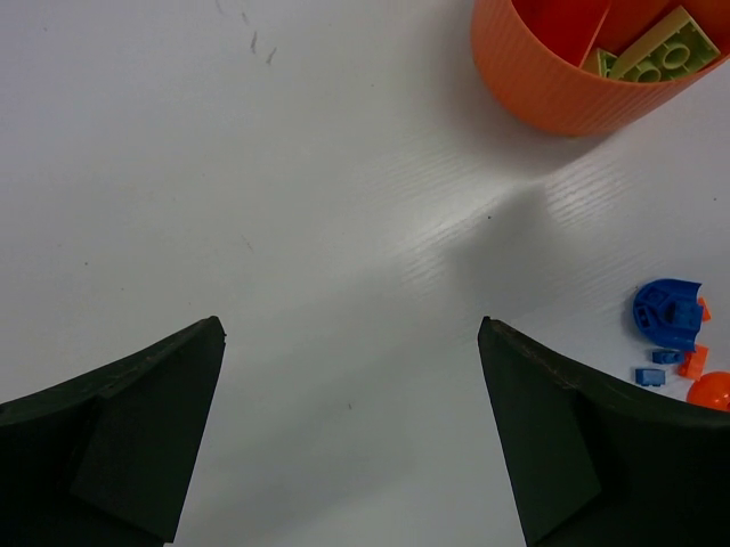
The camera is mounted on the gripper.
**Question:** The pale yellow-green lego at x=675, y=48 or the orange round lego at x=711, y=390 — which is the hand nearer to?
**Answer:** pale yellow-green lego

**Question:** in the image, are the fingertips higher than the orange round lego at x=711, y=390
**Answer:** yes

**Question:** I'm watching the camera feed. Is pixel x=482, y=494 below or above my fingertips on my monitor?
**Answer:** below

